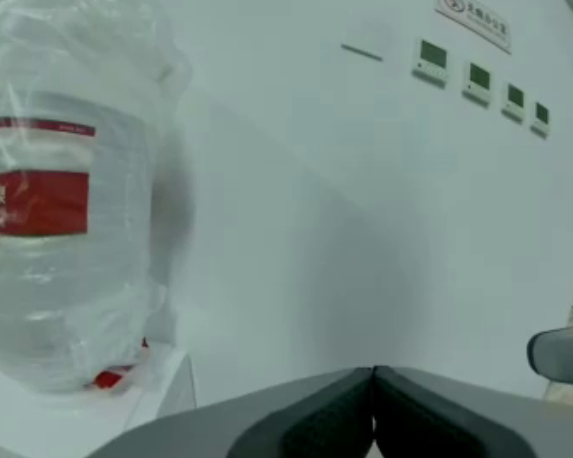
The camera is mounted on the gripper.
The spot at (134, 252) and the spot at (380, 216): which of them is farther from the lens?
the spot at (380, 216)

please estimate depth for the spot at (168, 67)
264 mm

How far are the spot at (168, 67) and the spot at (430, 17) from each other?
522 mm

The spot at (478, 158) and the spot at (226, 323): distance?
599 mm

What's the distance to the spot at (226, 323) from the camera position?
438 mm

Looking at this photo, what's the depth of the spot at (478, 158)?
442 mm

